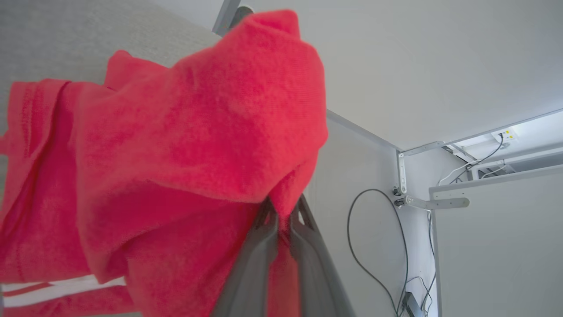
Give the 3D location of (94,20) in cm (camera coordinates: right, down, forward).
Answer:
(-19.2, -14.2, 21.4)

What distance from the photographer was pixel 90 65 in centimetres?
20.1

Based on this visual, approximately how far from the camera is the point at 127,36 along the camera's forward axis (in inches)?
9.01

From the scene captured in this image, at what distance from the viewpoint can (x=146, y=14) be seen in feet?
0.819

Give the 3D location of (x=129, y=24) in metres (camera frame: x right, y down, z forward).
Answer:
(-0.168, -0.149, 0.234)

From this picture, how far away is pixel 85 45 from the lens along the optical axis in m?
0.202

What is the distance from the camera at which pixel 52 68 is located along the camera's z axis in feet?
0.594

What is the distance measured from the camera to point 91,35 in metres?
0.208

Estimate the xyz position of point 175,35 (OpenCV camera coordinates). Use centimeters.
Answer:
(-13.0, -15.1, 26.4)

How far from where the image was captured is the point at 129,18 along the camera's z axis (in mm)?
236

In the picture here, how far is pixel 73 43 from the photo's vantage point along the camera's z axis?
0.196 m

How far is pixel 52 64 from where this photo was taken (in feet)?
0.596
